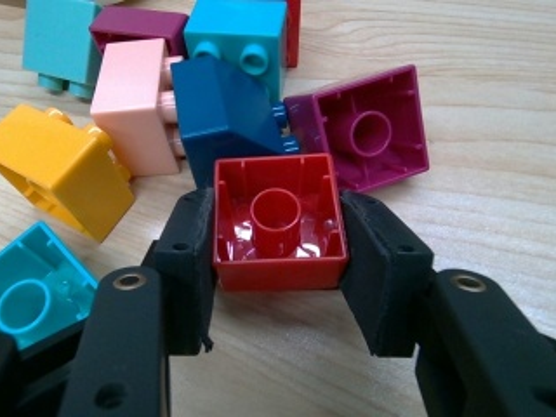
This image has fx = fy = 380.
What's the camera's distance to the yellow brick located at <58, 164>?
approximately 92 mm

What's the camera's distance to the spot at pixel <280, 261>?
approximately 81 mm

What's the camera's distance to the spot at pixel <515, 228>?
approximately 119 mm

What's the camera's distance to the spot at pixel <445, 152>?
approximately 133 mm

